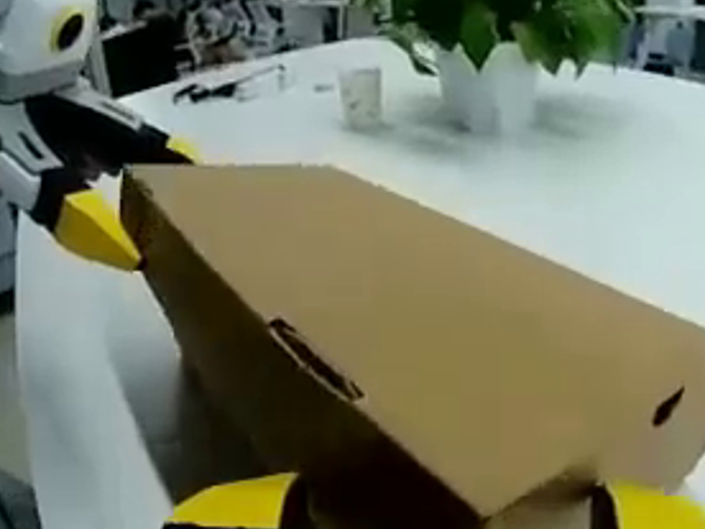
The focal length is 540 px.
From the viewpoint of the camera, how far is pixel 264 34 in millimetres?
5285

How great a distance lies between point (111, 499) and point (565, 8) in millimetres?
662

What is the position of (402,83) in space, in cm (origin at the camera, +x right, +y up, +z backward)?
(9.5, 36.7, -105.0)

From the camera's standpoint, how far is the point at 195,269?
18.3 centimetres

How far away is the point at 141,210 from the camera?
23.3cm

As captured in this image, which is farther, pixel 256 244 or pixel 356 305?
pixel 256 244

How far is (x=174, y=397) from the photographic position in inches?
13.18

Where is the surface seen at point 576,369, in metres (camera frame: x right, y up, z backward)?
(0.054, -0.027, -0.123)

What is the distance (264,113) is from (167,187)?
77.6 centimetres

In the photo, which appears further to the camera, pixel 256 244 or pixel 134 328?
pixel 134 328

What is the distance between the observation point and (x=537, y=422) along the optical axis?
0.106 m

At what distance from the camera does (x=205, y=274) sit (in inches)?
6.83

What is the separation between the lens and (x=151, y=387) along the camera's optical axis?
0.346 meters

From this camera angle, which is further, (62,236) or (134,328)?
(134,328)

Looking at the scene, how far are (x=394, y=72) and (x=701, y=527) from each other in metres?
1.188

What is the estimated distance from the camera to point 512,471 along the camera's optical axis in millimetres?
94

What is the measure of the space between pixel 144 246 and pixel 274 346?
0.131m
